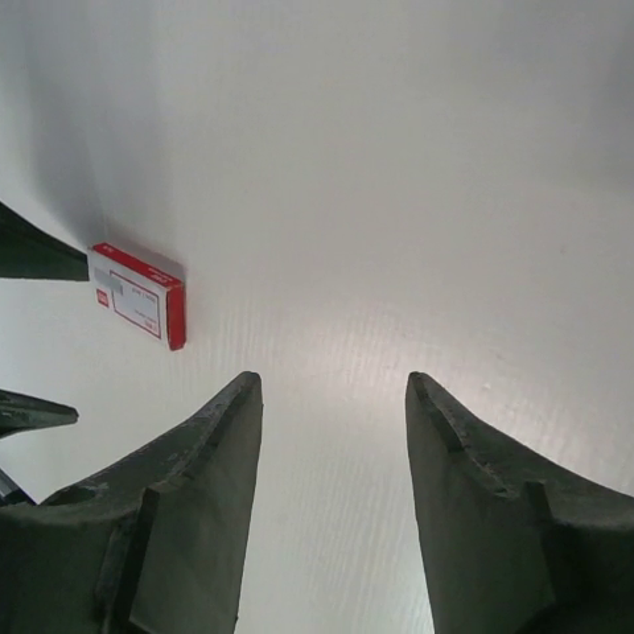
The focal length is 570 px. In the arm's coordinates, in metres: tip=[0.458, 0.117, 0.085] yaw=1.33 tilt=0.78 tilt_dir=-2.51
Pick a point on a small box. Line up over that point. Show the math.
Small box: at (141, 291)
Going straight down, the gripper lands at: (457, 298)
Gap right in the picture ~ -0.173 m
Gap up in the picture ~ -0.034 m
Picture right, in the arm's axes = (cos(yaw), sin(yaw)) = (cos(1.33), sin(1.33)) = (0.238, 0.971)
Picture up, in the arm's axes = (-sin(yaw), cos(yaw)) = (-0.971, 0.238)
Move = gap right * picture right + gap up * picture up = -0.173 * (0.238, 0.971) + (-0.034) * (-0.971, 0.238) = (-0.008, -0.176) m
New position = tip + move = (0.458, 0.117) + (-0.008, -0.176) = (0.450, -0.059) m
Length of the move = sqrt((-0.008)**2 + (-0.176)**2) = 0.176 m
Already lined up (within 0.02 m)? 0.176 >= 0.02, so no
